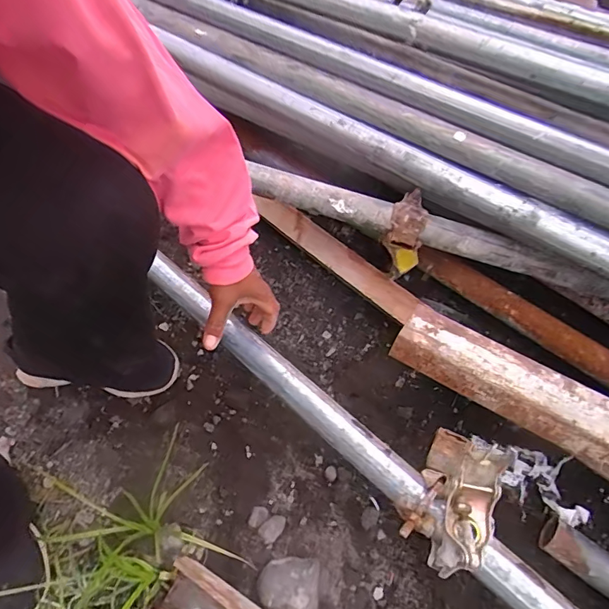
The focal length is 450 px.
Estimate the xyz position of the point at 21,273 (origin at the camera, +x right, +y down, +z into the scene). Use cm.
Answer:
(-24.4, -2.7, 38.8)

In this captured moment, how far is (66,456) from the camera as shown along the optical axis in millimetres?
718

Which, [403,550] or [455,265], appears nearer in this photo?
[403,550]

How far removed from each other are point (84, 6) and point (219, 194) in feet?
0.770

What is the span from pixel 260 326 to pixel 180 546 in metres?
0.326

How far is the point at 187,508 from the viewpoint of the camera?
26.27 inches

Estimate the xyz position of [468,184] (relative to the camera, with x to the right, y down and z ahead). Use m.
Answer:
(0.231, -0.170, 0.635)

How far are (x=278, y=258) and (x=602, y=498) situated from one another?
25.46 inches

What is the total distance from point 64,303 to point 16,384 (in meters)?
0.453

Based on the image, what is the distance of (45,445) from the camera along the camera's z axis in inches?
28.89

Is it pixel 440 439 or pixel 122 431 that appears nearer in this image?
pixel 440 439

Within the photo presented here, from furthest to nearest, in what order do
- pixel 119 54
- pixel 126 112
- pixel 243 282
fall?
pixel 243 282 → pixel 126 112 → pixel 119 54

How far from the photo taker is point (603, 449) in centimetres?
51.7

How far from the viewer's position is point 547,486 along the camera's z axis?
2.183 ft

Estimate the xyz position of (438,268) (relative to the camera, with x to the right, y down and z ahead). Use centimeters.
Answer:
(22.6, -6.0, 75.5)

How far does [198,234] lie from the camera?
49.4 centimetres

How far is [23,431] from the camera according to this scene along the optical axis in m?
0.746

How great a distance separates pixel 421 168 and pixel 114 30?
1.569 ft

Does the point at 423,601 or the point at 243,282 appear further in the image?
the point at 423,601

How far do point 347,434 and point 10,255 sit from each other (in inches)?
16.31

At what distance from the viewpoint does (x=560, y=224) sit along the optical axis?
593mm

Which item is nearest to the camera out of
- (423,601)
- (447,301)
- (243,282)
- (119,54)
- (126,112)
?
(119,54)

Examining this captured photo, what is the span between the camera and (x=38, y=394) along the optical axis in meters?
0.767
